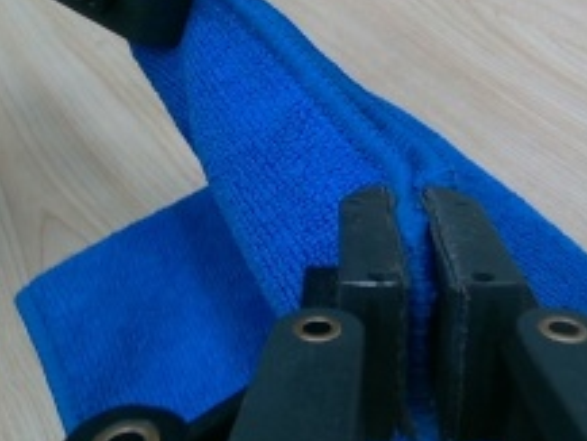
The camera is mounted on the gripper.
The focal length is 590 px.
**Which has more distance from the camera: the point at (239, 212) or the point at (166, 17)?**
The point at (166, 17).

**Which has more distance from the camera: the point at (426, 41) or the point at (512, 390)?**
The point at (426, 41).

**Which has more distance from the camera: the point at (555, 415) or the point at (101, 326)?**
The point at (101, 326).

**Range to the point at (271, 41)?**
14.8 cm.

**In the actual world, the point at (239, 212) is how far from the point at (512, 390)?**
7.3 cm.

**Compute the norm of the vector from the point at (101, 326) to the point at (426, 41).**
20.0 cm.

